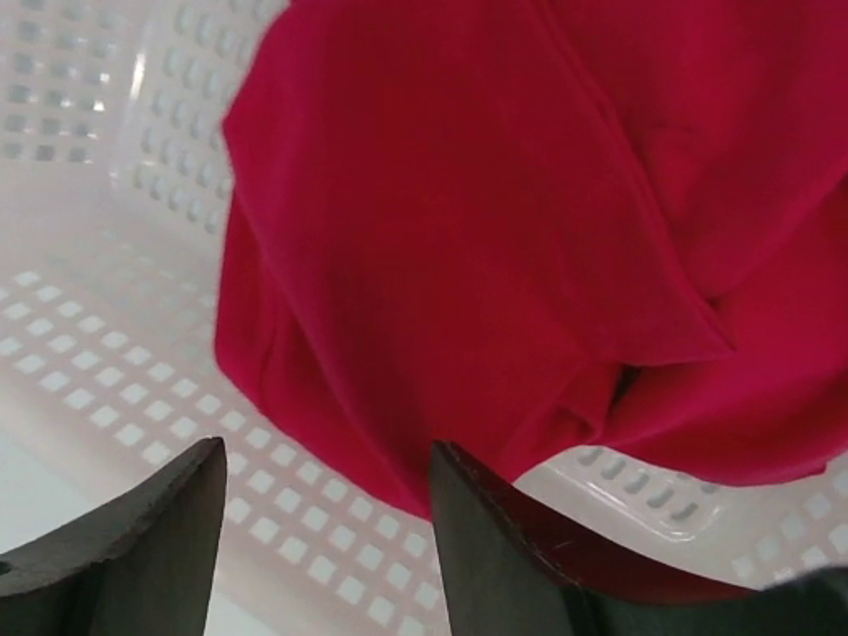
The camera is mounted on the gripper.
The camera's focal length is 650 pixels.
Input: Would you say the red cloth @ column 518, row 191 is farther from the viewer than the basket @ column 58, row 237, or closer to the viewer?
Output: closer
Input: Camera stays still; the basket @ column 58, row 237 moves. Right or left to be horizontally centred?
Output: right
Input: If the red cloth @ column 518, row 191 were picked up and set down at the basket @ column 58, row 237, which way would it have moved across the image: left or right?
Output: left
